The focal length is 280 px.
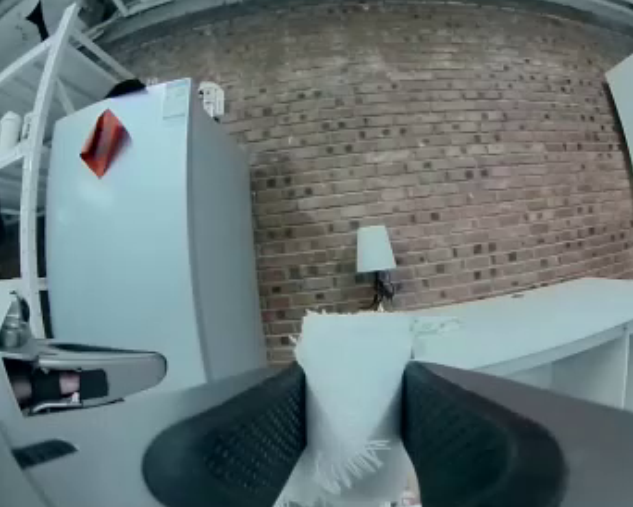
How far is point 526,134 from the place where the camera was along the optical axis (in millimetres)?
1208

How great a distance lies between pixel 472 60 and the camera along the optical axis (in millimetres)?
1232

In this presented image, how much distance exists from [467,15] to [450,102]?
28.52 inches

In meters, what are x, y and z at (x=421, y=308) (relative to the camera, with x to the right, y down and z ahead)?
(0.489, 0.267, 1.266)

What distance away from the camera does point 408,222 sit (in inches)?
49.93

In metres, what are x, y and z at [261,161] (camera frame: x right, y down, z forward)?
(-0.275, -0.444, 1.328)

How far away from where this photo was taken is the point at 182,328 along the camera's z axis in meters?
0.683

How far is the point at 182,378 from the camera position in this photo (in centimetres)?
68.6

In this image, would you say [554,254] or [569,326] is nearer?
[569,326]

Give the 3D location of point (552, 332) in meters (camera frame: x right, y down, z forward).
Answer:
(0.697, 0.259, 0.665)

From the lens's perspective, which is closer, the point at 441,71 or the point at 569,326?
the point at 569,326

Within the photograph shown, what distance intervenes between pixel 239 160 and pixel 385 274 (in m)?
0.822

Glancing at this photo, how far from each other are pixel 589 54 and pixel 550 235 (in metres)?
1.501

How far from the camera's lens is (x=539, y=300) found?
39.18 inches

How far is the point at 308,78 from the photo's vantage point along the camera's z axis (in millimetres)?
1311

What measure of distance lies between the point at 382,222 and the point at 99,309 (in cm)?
112.7

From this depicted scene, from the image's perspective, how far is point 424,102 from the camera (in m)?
1.258

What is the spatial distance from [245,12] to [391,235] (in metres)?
1.613

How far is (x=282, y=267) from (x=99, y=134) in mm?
892

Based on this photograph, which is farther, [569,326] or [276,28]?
[276,28]

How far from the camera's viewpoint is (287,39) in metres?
1.325
